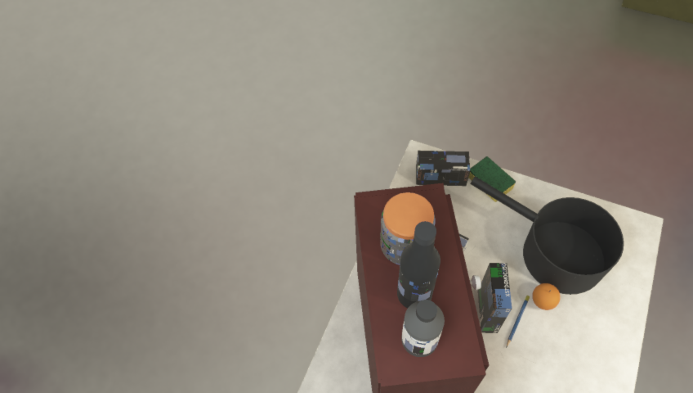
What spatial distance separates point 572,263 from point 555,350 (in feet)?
0.736

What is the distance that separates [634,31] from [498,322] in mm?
2113

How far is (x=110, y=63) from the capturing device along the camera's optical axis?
2.794m

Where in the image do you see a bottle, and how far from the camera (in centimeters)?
(422, 328), 86.2 centimeters

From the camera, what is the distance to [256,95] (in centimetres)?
266.1

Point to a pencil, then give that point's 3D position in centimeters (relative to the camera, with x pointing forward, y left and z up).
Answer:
(517, 320), at (134.4, -39.1, -28.3)

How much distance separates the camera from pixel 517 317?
1.350 meters

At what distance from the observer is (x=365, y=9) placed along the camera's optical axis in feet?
9.594

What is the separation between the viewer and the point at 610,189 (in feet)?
7.699

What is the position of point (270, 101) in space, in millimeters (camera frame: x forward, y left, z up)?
(2641, 339, 428)

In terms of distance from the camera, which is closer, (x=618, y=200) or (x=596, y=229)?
(x=596, y=229)

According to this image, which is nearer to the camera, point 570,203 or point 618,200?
point 570,203

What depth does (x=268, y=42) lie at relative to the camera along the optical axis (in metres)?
2.831

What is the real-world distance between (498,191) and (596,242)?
0.293 meters

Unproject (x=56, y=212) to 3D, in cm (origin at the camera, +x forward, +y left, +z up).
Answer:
(237.9, 117.2, -6.4)

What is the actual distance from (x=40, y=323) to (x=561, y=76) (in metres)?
2.372

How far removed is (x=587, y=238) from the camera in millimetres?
1448

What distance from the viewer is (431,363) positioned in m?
0.948

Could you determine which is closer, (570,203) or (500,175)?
(570,203)
